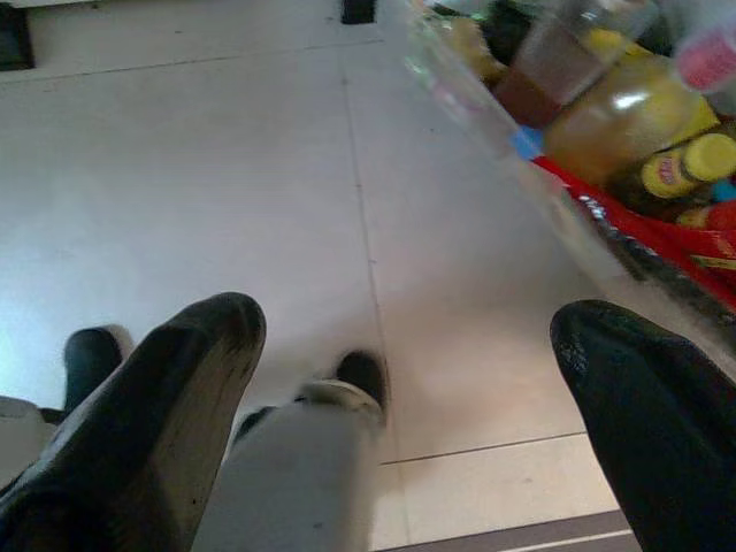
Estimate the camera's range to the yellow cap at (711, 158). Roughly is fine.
It's about 0.28 m away.
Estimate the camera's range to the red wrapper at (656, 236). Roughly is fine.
It's about 0.29 m away.
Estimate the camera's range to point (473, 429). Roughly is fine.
It's about 0.61 m away.
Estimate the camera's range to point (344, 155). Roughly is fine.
It's about 0.64 m away.
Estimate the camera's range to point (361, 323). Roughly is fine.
It's about 0.63 m away.
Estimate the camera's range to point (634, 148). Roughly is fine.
It's about 0.32 m away.
